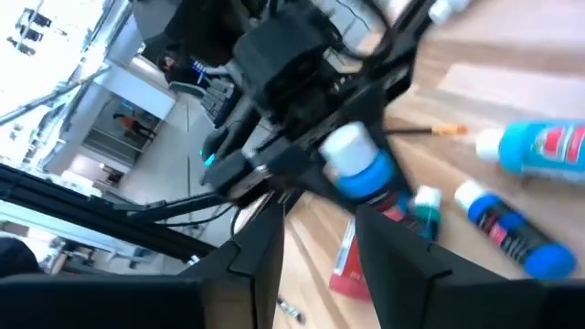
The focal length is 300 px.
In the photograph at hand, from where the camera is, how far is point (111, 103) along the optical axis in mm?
4693

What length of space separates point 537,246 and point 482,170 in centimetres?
10.9

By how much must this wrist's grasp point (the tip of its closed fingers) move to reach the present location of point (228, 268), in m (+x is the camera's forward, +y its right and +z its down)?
(-0.047, -0.024, 0.003)

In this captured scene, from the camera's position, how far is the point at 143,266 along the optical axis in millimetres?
3324

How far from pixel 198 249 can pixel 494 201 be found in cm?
45.8

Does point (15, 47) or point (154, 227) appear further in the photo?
point (15, 47)

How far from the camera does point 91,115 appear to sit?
4615 mm

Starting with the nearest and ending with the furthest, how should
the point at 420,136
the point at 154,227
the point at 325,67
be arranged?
the point at 325,67 → the point at 420,136 → the point at 154,227

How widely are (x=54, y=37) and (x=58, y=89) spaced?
2.298 ft

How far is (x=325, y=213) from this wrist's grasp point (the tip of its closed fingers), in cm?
37.6

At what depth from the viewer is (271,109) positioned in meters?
0.210

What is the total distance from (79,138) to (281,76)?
5.561 metres

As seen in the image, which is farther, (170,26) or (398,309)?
(170,26)

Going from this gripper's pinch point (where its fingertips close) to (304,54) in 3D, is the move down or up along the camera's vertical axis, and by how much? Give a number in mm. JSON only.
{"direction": "up", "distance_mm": 85}

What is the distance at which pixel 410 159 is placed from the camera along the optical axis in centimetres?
39.8

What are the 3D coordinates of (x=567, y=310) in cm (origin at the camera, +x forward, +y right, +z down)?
(3.5, 3.2, 1.7)

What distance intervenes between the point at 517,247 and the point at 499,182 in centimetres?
8.6

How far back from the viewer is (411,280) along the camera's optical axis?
0.067 m

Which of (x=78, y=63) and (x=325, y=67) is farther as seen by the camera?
(x=78, y=63)

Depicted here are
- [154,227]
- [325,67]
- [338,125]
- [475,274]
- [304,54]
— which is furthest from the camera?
[154,227]

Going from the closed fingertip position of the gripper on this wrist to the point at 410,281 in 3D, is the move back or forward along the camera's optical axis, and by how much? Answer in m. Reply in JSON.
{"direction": "back", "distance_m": 0.042}

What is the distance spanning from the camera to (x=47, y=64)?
4.010 meters

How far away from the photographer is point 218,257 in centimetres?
6.6

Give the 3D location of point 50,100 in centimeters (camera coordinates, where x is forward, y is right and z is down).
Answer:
(417.5, -343.5, -93.5)

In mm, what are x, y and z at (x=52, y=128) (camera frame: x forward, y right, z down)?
(4353, -3555, -556)

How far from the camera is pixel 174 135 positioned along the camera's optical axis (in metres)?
5.178

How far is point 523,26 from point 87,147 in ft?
18.376
